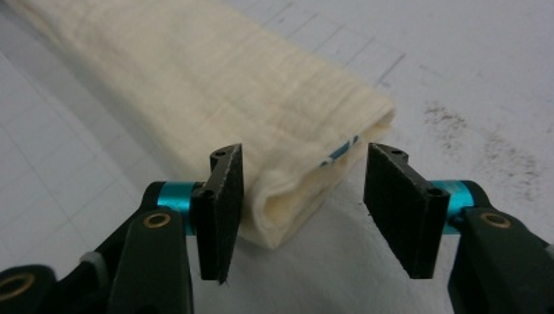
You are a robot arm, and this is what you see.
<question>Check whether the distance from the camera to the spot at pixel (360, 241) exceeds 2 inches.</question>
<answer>yes</answer>
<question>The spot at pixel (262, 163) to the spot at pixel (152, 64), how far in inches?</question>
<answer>4 inches</answer>
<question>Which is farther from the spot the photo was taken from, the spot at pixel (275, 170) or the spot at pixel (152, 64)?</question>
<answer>the spot at pixel (152, 64)</answer>
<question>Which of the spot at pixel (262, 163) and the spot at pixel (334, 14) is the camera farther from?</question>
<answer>the spot at pixel (334, 14)</answer>
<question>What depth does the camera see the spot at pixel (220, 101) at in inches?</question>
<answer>5 inches</answer>
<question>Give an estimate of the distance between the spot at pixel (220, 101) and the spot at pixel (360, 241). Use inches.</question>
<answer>3 inches</answer>
